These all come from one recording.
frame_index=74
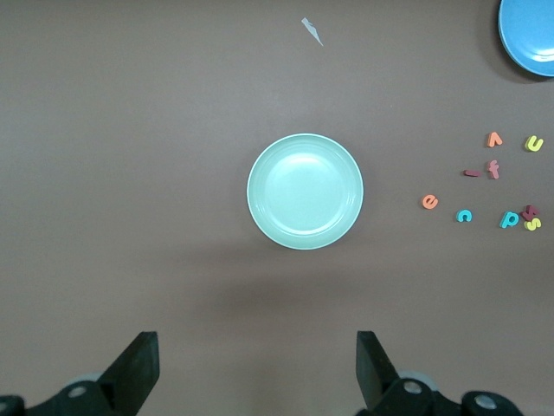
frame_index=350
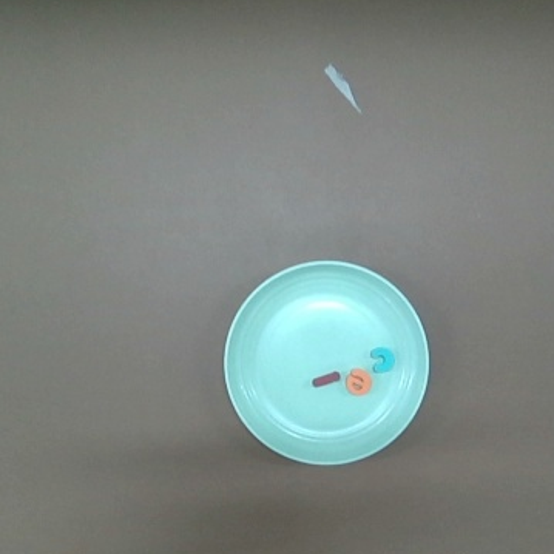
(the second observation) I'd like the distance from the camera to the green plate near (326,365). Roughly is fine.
60 centimeters or so.
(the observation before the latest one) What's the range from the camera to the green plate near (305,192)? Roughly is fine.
Somewhere near 59 centimeters.
